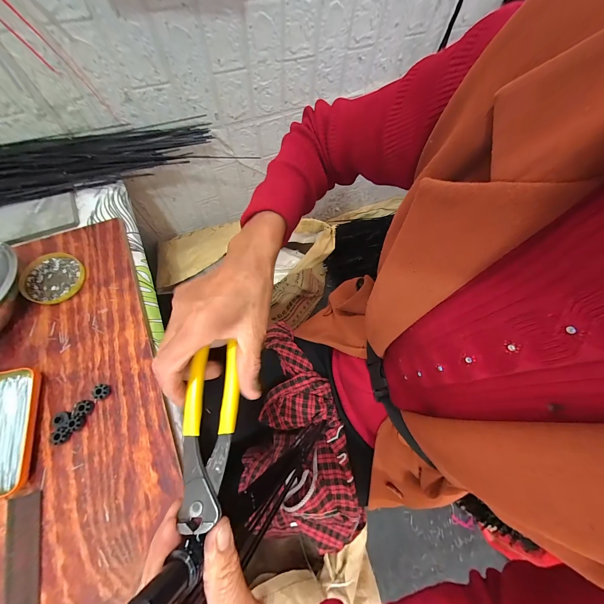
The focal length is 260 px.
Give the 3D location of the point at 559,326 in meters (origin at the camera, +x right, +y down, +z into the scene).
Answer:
(0.134, 0.013, 0.134)

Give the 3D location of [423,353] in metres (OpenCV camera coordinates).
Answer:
(0.107, 0.046, 0.226)

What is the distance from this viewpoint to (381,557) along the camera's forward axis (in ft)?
3.032

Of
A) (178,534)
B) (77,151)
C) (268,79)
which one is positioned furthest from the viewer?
(268,79)

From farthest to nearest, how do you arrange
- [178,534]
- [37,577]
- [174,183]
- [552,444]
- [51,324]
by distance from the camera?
[174,183] > [51,324] > [37,577] > [178,534] > [552,444]

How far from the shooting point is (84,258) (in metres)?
0.427

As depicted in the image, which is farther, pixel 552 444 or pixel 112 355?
pixel 112 355

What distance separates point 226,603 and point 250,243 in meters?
0.255

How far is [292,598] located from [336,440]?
1.212 ft

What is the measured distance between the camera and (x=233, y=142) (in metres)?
0.659

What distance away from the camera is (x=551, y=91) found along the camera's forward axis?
12.5 centimetres

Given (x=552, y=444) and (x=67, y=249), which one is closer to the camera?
(x=552, y=444)

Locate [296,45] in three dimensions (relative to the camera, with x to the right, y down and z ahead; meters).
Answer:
(-0.012, -0.520, 0.520)

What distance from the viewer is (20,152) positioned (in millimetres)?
476

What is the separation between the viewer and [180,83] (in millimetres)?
517

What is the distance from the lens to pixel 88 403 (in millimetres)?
337

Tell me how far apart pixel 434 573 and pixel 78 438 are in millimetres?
1217

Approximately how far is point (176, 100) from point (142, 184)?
237 millimetres

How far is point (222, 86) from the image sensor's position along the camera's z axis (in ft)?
1.798

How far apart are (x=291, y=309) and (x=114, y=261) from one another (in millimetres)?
724

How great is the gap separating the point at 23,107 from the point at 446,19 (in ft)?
2.904

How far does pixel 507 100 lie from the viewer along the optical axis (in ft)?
0.448
